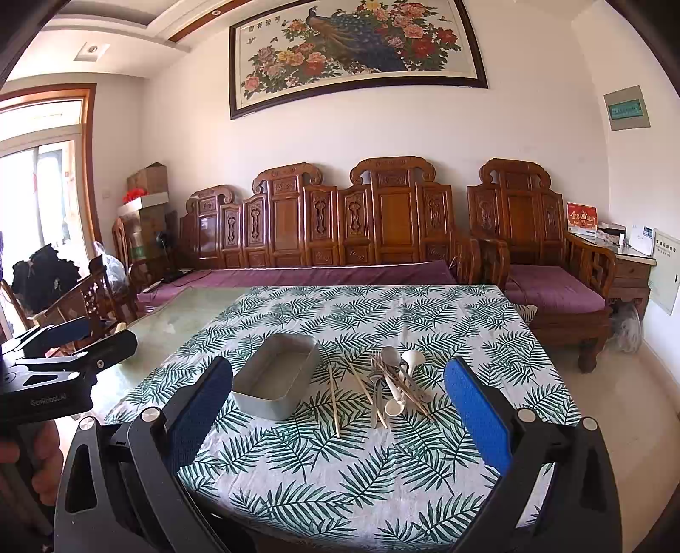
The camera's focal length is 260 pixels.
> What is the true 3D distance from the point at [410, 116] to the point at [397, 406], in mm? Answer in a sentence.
The distance from the point at [410, 116] to the point at [397, 406] is 1608 mm.
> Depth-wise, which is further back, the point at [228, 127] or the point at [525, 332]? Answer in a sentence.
Of the two, the point at [228, 127] and the point at [525, 332], the farther is the point at [228, 127].
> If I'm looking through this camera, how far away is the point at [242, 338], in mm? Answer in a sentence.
The point at [242, 338] lies at roughly 695 mm from the camera.
